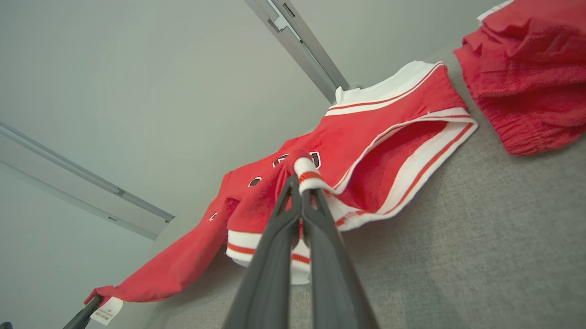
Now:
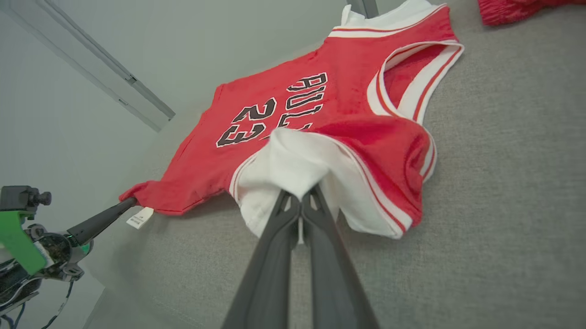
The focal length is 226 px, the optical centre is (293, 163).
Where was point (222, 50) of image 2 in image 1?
[202, 149]
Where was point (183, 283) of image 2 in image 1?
out of view
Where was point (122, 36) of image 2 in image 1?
[103, 156]
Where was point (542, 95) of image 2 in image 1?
out of view
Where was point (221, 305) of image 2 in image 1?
out of view
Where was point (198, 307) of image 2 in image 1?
out of view
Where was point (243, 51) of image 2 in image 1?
[224, 146]
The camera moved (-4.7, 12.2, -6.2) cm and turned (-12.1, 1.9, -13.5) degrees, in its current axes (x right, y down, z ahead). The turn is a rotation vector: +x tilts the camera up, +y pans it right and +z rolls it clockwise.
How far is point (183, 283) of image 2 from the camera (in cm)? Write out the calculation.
Same point in image 1: out of view, so can't triangulate
Estimated depth ≈ 24.0 cm
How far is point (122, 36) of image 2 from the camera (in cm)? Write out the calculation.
Same point in image 1: (103, 156)
Lens distortion: too large to triangulate
Estimated depth ≈ 84.2 cm
